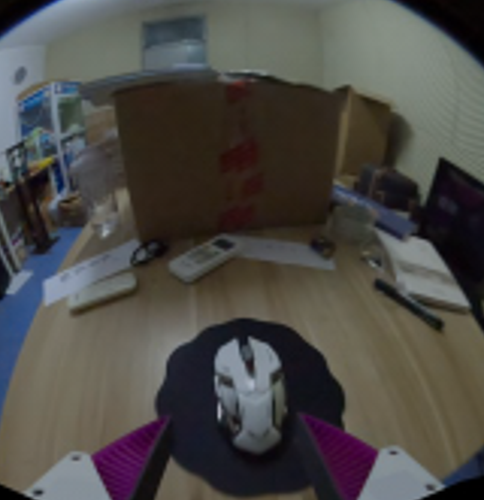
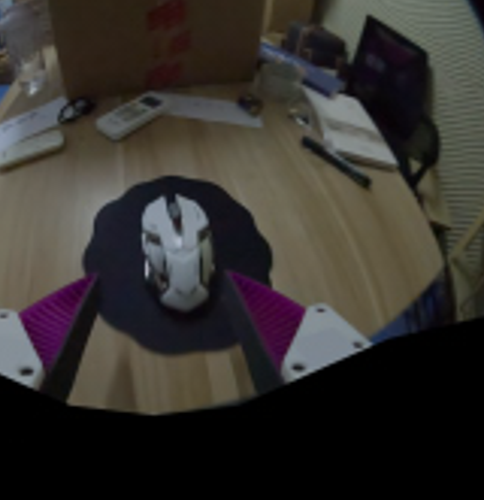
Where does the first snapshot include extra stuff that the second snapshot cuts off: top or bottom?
top
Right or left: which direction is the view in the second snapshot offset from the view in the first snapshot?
right
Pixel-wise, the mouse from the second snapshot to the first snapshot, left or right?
right
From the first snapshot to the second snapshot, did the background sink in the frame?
no
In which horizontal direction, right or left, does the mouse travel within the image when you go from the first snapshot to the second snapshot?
left
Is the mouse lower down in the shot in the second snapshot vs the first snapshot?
no
